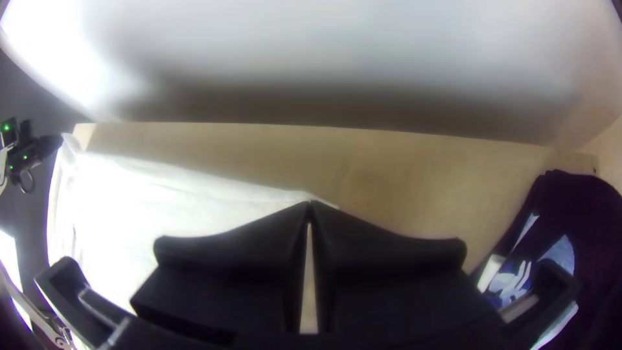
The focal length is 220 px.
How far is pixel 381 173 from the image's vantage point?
0.154 m

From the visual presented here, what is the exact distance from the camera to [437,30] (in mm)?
169

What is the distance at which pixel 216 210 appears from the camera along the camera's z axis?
175mm

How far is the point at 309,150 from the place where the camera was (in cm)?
17.4

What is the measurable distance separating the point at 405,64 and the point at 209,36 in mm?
241

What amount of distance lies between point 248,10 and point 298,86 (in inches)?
5.48

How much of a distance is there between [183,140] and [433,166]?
0.238 metres

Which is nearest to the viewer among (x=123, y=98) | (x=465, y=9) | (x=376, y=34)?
(x=465, y=9)

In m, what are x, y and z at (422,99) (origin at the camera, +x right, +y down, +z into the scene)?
(0.154, -0.069, 0.279)

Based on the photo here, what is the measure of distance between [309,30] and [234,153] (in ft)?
0.481

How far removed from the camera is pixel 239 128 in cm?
19.8

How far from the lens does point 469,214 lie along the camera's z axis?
0.414ft

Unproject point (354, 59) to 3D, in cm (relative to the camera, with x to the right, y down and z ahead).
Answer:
(5.0, -10.3, 24.1)

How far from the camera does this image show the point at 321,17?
192mm

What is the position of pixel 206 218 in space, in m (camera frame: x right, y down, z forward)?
(-0.093, 0.061, 0.175)

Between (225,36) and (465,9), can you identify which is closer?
(465,9)

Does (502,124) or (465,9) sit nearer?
(465,9)

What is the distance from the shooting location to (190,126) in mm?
217

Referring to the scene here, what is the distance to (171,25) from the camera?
0.700 ft

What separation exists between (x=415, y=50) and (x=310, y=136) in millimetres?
149

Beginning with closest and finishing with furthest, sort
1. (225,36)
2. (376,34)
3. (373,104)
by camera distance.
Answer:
1. (376,34)
2. (225,36)
3. (373,104)

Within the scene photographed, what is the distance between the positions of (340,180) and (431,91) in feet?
0.639

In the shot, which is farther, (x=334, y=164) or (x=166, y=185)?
(x=166, y=185)
